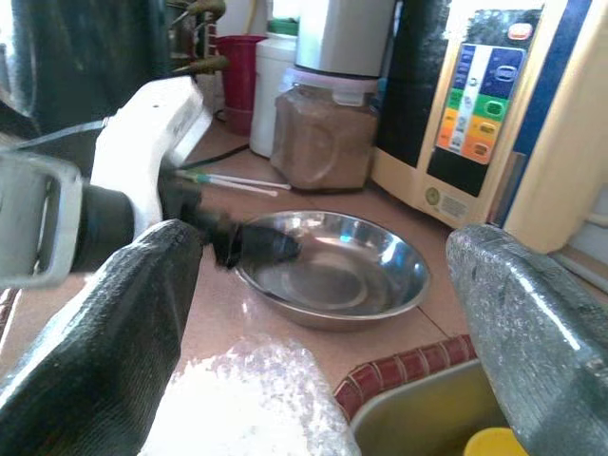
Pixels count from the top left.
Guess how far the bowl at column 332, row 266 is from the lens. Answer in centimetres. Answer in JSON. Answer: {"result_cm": 35.4}
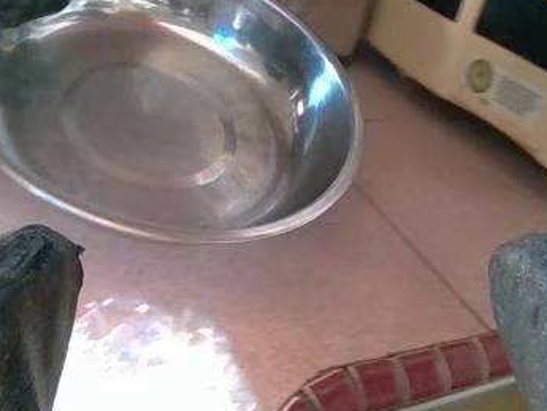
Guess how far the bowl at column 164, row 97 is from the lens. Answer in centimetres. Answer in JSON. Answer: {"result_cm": 31.7}
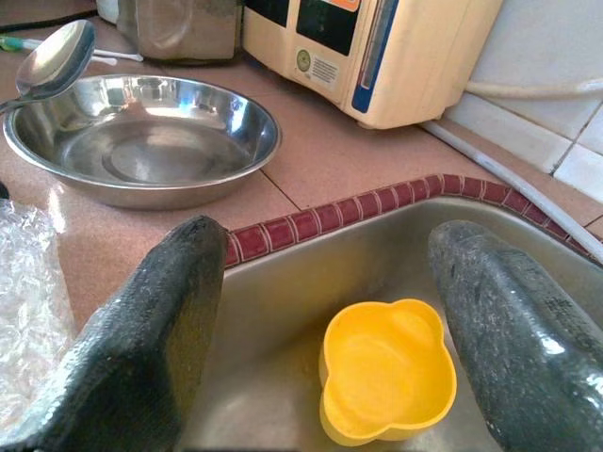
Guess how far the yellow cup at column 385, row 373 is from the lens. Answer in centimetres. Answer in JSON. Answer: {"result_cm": 30.4}
